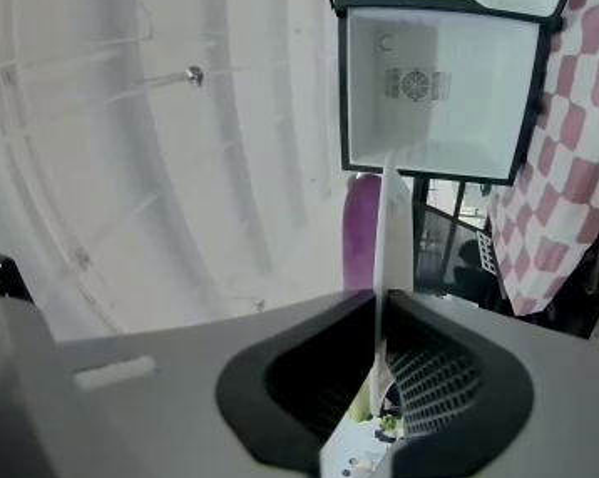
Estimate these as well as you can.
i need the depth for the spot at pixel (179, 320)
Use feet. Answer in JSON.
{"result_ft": 11.5}
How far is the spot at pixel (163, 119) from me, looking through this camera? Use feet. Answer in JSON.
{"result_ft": 8.4}
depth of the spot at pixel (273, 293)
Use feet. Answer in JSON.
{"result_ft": 13.4}
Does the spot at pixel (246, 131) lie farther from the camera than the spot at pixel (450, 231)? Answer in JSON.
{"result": true}
